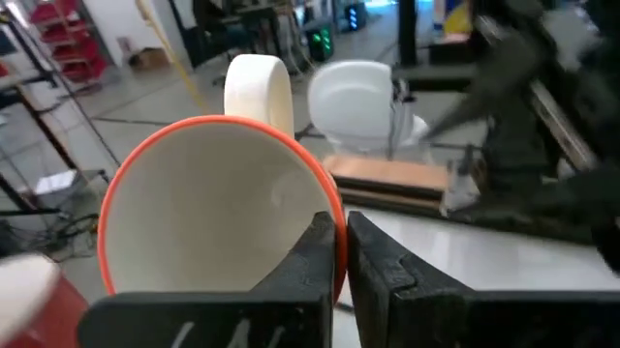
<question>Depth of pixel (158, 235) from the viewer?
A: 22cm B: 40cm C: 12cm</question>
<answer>C</answer>
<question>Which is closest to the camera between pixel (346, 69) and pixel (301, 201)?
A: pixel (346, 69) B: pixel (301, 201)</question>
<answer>B</answer>
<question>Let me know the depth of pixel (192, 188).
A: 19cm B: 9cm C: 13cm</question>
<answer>C</answer>
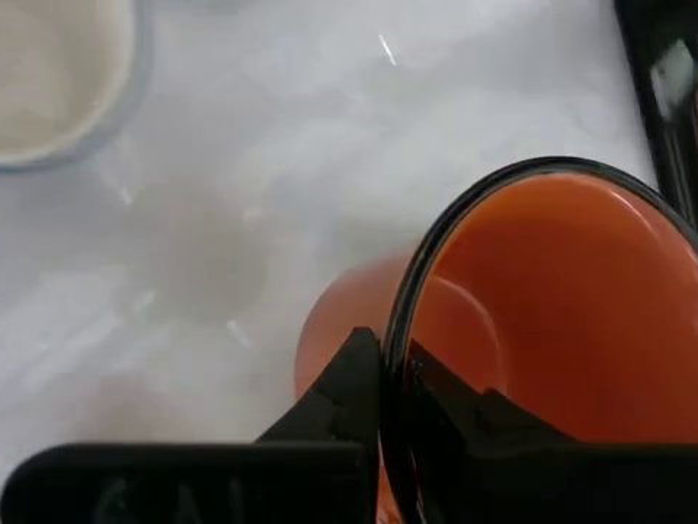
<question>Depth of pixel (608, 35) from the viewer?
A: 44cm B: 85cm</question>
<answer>A</answer>
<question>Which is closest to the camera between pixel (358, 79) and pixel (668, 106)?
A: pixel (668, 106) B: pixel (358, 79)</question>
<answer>B</answer>
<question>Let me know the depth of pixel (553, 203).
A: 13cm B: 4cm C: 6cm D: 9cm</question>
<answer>A</answer>
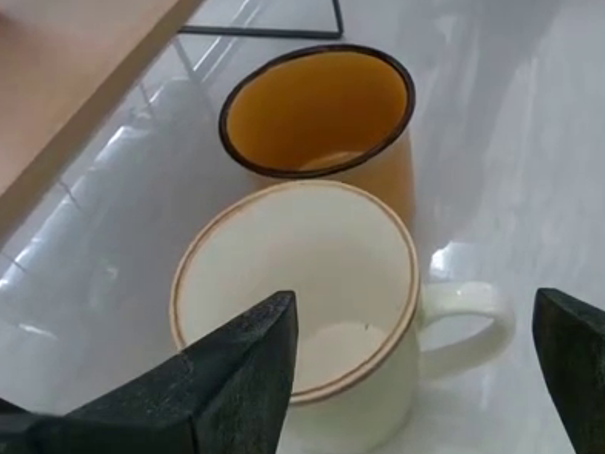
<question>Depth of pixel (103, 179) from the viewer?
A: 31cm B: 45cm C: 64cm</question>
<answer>B</answer>
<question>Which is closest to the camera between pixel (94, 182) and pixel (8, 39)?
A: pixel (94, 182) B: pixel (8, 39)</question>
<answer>B</answer>
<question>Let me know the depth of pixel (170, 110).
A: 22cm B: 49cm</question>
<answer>B</answer>
